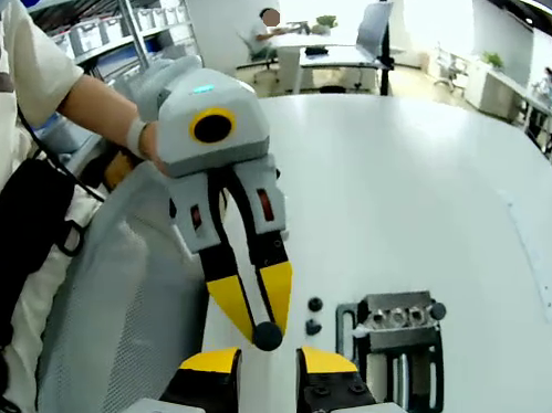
Distance from camera: which is greater, the surface at x=173, y=339 or the surface at x=391, y=266? -> The surface at x=391, y=266
Depth estimate for the surface at x=413, y=290, please. -> 25.8 centimetres
How much distance separates the camera from the surface at x=414, y=71? -> 359.0 centimetres
What is the depth value of the surface at x=337, y=250? -> 31.4 centimetres
I need to know if the surface at x=409, y=175 is closer than 20 centimetres to the camera. -> No
How far is the surface at x=391, y=266 from the surface at x=409, y=175? -> 21.3 centimetres
i need the depth for the surface at x=164, y=144 -> 12.6 centimetres
